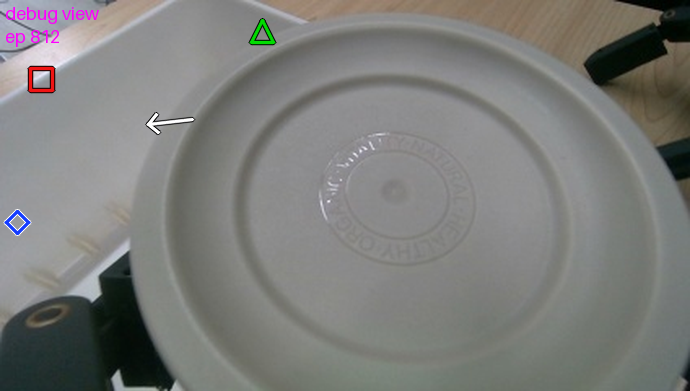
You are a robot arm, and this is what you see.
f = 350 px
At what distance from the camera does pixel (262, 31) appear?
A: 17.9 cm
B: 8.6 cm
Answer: A
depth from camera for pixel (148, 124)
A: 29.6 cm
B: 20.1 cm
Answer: B
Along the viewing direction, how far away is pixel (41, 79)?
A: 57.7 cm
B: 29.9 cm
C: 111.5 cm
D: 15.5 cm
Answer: D
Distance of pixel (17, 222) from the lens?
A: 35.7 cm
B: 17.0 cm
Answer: B
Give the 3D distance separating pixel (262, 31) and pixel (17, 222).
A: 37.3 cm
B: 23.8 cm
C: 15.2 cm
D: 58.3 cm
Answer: C
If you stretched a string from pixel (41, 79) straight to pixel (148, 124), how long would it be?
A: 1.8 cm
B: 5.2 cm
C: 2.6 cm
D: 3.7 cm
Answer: B
